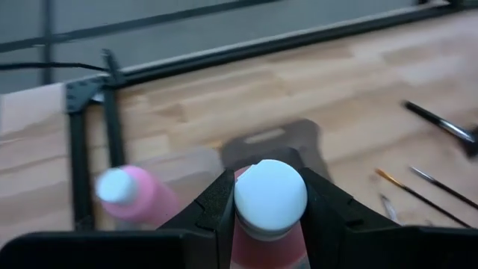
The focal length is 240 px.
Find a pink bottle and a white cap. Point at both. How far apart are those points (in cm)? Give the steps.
Pink bottle: at (138, 199), depth ≈ 21.5 cm
White cap: at (269, 189), depth ≈ 8.6 cm
Gap in the image plane ≈ 10.8 cm
Depth gap = 21.5 - 8.6 = 12.9 cm
Straight-line distance = sqrt(gap in the image plane^2 + depth gap^2) = sqrt(10.8^2 + 12.9^2) = 16.8 cm
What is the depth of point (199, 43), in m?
1.62
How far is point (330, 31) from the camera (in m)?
0.48
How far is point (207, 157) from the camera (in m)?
0.39
